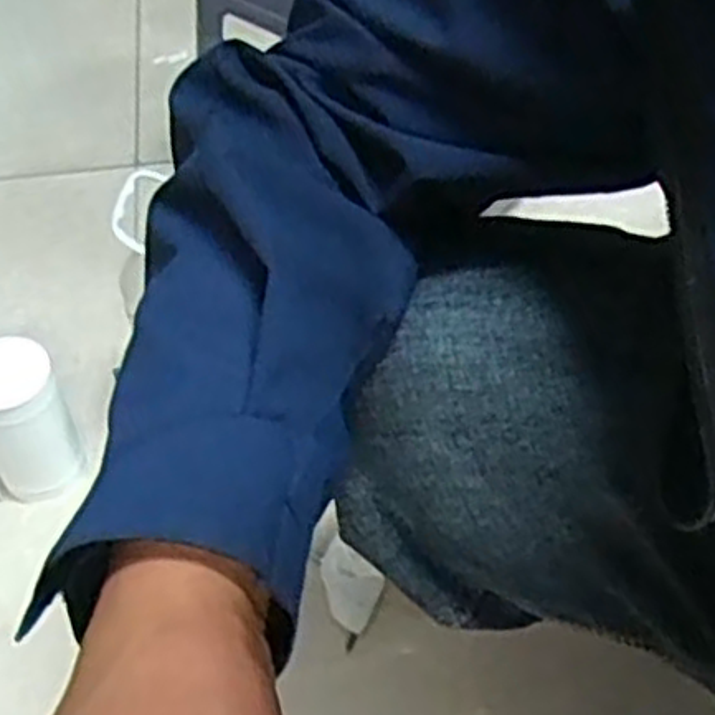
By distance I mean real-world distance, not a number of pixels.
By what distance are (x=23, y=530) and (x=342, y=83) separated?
0.538 meters

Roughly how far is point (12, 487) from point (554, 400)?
53.8 cm

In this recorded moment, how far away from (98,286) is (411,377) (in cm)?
64.7

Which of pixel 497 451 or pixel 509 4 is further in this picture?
pixel 497 451

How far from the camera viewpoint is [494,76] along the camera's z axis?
1.100ft

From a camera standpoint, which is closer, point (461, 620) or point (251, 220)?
point (251, 220)

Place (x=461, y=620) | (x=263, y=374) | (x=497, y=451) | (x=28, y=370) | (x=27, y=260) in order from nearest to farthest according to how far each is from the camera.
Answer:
1. (x=263, y=374)
2. (x=497, y=451)
3. (x=461, y=620)
4. (x=28, y=370)
5. (x=27, y=260)

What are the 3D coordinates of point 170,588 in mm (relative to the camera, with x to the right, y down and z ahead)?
(-49, 60, 269)

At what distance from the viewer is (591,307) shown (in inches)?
15.50

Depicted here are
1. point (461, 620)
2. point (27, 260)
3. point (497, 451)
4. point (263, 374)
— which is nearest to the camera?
point (263, 374)

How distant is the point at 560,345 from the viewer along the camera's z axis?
1.227 feet

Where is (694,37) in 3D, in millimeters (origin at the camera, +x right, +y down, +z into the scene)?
(84, -80, 267)

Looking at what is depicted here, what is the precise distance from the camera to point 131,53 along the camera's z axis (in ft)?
4.003

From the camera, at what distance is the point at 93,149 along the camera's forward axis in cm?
107.1

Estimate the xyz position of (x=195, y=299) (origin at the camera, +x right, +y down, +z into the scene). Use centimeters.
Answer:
(-5.1, -1.8, 33.1)

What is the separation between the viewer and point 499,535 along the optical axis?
0.389m

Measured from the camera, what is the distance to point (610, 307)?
39.7 centimetres

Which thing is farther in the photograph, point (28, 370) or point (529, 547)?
point (28, 370)

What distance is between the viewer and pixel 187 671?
0.251 meters

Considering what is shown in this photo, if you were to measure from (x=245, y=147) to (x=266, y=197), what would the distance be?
24mm

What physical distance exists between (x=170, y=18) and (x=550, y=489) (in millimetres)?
1092

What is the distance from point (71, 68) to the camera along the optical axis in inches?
45.81

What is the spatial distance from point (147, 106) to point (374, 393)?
812 millimetres
